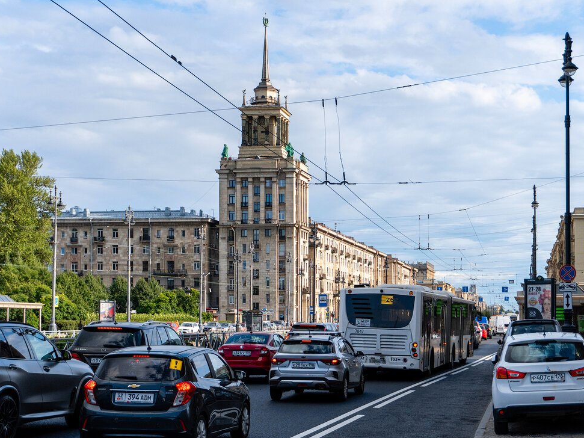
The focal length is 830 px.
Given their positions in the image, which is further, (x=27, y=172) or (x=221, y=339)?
(x=27, y=172)

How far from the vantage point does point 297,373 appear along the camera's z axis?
17.9 m

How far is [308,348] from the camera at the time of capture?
60.0 feet

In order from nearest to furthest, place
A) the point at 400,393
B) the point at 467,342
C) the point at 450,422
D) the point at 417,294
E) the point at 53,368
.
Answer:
the point at 53,368
the point at 450,422
the point at 400,393
the point at 417,294
the point at 467,342

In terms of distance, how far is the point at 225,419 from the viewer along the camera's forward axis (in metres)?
11.4

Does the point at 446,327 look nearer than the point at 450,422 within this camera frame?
No

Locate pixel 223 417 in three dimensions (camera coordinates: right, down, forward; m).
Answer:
(-0.94, 2.71, 11.30)

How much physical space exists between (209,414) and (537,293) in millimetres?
24648

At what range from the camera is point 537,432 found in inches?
512

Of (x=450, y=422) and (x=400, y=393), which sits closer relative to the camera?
(x=450, y=422)

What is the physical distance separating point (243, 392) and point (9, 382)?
131 inches

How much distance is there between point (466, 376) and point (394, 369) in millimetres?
3649

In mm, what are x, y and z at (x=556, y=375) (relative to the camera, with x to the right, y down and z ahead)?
(4021, 2381, 12556)

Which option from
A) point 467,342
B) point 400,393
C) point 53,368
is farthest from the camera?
point 467,342

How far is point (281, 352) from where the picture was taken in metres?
18.4

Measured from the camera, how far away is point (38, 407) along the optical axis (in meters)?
12.0

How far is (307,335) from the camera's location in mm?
18742

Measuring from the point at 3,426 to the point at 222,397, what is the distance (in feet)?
9.72

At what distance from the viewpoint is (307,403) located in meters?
18.1

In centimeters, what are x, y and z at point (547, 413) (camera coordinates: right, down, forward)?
(385, 292, 1245)

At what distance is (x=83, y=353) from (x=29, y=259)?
6537 cm

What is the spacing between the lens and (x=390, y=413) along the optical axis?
631 inches

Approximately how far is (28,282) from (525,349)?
68914 millimetres
